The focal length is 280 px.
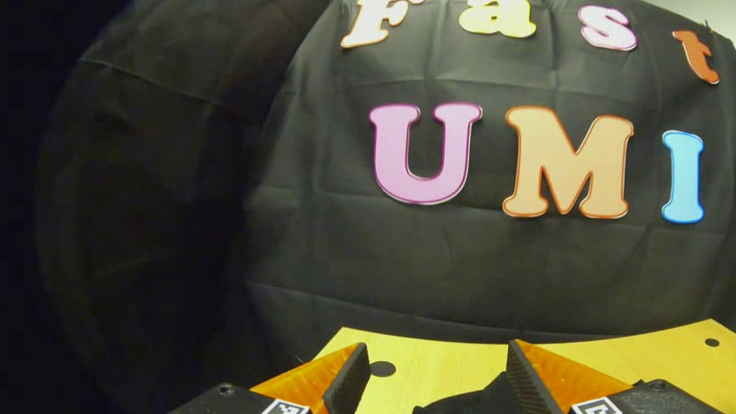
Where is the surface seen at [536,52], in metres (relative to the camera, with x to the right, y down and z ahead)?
(0.405, -0.481, 0.520)

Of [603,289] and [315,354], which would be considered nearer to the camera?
[603,289]

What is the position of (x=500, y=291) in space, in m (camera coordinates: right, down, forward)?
(0.311, 0.236, 0.579)

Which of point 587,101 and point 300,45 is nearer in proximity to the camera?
point 587,101

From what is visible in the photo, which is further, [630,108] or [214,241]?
[214,241]

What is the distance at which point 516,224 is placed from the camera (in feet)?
1.836

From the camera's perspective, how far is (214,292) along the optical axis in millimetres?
669

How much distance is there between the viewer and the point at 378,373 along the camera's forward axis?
0.409 m

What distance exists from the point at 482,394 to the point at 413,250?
16.62 inches

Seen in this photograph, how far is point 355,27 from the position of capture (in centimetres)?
75.1

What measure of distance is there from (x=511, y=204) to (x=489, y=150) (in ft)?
0.502

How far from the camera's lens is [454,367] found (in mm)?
411

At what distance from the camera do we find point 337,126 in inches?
30.72

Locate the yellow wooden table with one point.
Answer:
(659, 356)

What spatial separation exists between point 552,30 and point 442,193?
2.087 feet

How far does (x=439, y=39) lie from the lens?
0.638 meters

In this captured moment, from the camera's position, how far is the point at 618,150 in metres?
0.426

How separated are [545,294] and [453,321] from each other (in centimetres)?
24.8
